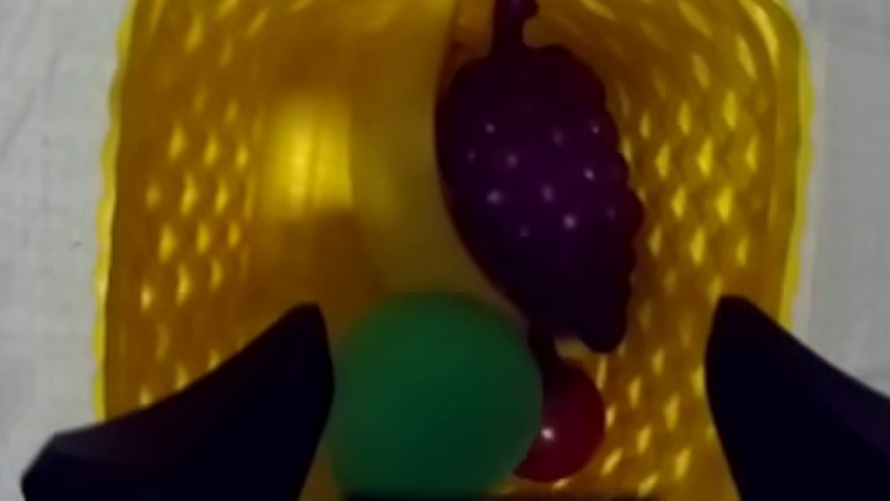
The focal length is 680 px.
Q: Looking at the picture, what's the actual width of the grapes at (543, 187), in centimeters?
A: 6.0 centimeters
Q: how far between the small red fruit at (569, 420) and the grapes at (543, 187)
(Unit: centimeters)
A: 8.2 centimeters
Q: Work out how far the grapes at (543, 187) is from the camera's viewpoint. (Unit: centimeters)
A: 22.0 centimeters
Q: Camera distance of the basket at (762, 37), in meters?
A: 0.191 meters
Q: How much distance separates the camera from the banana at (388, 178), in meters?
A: 0.225 meters
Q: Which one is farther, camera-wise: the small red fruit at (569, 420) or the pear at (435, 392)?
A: the small red fruit
